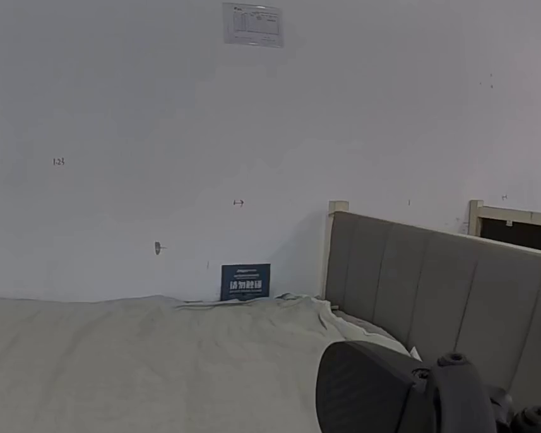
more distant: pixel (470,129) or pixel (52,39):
Pixel (470,129)
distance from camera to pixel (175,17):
1.089 metres
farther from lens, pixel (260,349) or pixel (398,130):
Pixel (398,130)
